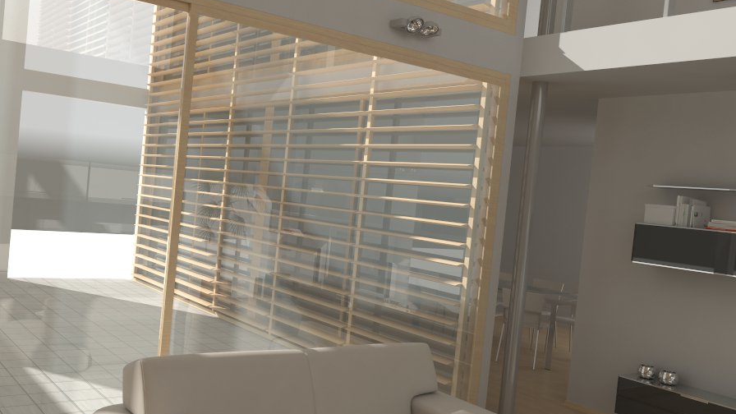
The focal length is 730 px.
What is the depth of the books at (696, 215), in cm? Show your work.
Edge pixels: (698, 199), (698, 228)
Physical size ≈ 21.3 cm
Size in pixels = 228 − 199 = 29 px
Distance from the camera = focal length × physical size ÷ size in pixels = 730 × 21.3 ÷ 29 = 536.2 cm
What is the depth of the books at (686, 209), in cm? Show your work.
Edge pixels: (688, 197), (685, 227)
Physical size ≈ 22.9 cm
Size in pixels = √((688 − 685)² + (227 − 197)²) = 30 px
Distance from the camera = focal length × physical size ÷ size in pixels = 730 × 22.9 ÷ 30 = 557.2 cm
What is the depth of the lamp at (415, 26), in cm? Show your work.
Edge pixels: (390, 21), (440, 30)
Physical size ≈ 34.6 cm
Size in pixels = √((440 − 390)² + (30 − 21)²) = 51 px
Distance from the camera = focal length × physical size ÷ size in pixels = 730 × 34.6 ÷ 51 = 495.3 cm
